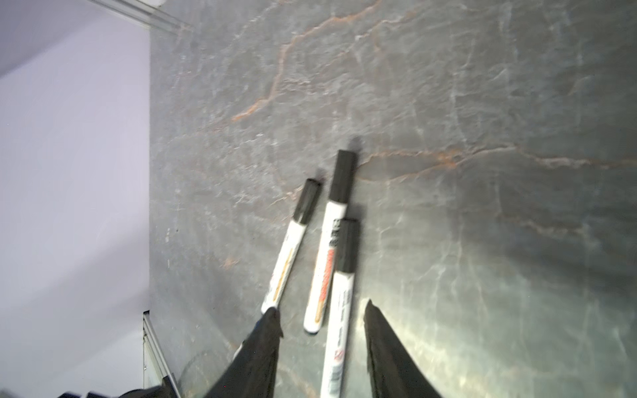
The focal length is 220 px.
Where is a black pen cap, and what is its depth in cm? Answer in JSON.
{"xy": [346, 253], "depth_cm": 15.1}
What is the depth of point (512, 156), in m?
0.102
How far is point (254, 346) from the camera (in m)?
0.069
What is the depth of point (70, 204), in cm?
48.1
